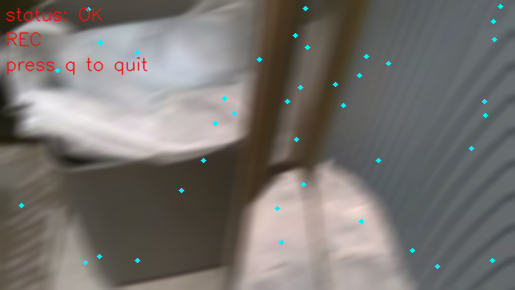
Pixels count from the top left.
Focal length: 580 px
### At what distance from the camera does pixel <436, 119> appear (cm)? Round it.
31cm

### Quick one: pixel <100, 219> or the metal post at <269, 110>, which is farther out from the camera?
pixel <100, 219>

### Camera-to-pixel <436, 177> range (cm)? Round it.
31cm

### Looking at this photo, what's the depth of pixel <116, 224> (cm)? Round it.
66cm

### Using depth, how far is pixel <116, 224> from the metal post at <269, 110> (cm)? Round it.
37cm

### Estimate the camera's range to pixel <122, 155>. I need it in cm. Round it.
55cm

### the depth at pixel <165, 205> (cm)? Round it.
64cm

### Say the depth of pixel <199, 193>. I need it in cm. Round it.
64cm

